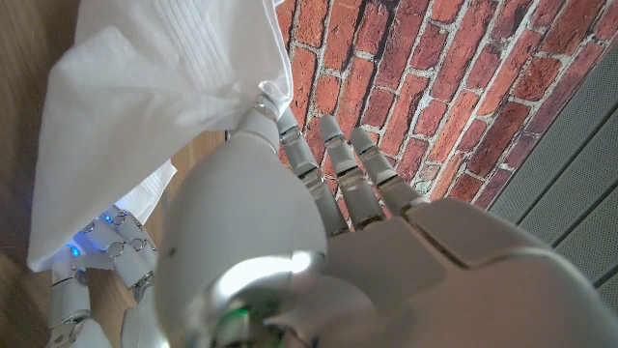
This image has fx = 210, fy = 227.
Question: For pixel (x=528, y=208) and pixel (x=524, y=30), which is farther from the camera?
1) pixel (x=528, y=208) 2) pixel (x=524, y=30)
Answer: 1) pixel (x=528, y=208)

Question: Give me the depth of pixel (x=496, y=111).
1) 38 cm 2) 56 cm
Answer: 2) 56 cm

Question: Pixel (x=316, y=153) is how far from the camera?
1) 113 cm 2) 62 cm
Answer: 2) 62 cm

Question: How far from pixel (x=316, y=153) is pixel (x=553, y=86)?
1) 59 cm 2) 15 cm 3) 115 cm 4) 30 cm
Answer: 1) 59 cm

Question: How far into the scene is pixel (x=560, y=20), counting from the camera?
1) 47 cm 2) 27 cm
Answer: 1) 47 cm

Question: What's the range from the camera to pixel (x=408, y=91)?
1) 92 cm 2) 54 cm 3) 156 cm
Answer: 2) 54 cm

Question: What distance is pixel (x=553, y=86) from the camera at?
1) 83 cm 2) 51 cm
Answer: 2) 51 cm

